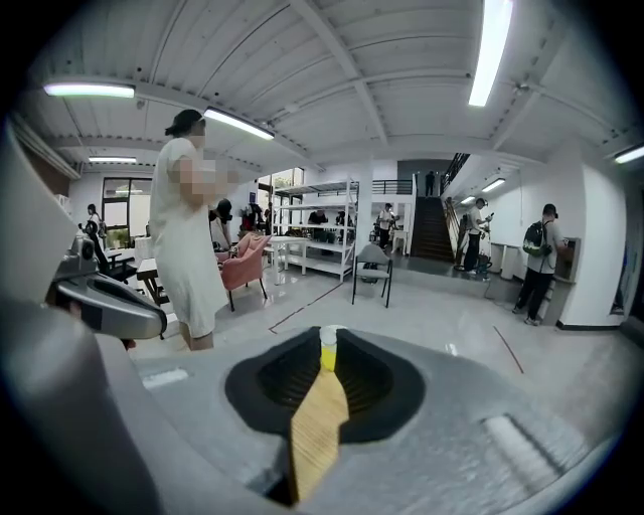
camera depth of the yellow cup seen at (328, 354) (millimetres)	263
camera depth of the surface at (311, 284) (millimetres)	2675
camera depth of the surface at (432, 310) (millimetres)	1827
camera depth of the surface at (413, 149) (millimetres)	2352
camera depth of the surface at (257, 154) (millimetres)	3533
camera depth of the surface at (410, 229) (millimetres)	4303
